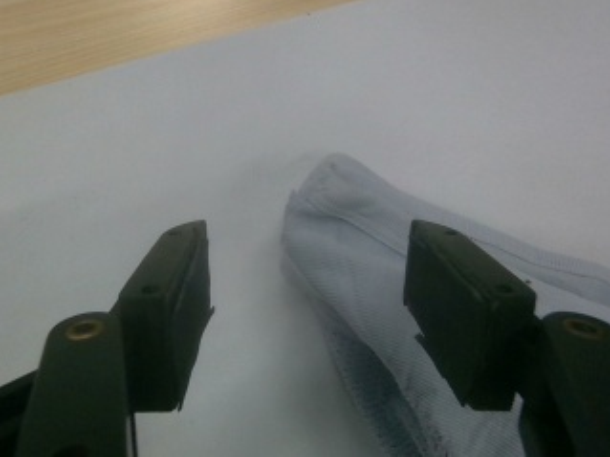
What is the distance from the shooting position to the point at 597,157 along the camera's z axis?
0.255 metres

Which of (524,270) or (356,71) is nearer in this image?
(524,270)

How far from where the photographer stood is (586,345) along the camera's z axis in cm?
6.6

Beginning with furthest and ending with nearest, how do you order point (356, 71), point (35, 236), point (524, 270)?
point (356, 71) → point (524, 270) → point (35, 236)

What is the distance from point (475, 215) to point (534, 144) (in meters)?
0.064

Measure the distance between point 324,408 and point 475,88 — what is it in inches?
7.86

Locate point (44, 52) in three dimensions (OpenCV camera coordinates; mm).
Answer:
(-150, -102, 225)

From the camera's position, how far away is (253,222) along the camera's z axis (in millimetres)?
198

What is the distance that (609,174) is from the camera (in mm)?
252

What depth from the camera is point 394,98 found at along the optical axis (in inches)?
9.46

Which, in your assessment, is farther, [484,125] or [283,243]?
[484,125]

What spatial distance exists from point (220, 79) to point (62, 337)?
18.6 centimetres

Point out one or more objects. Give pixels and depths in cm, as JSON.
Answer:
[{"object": "cloth", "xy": [360, 247], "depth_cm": 19.1}]

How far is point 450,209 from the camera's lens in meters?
0.222

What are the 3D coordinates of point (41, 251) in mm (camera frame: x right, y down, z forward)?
(-116, 10, 172)

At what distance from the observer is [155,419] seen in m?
0.161

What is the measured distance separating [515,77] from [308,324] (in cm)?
20.1

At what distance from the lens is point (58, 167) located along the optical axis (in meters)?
0.186
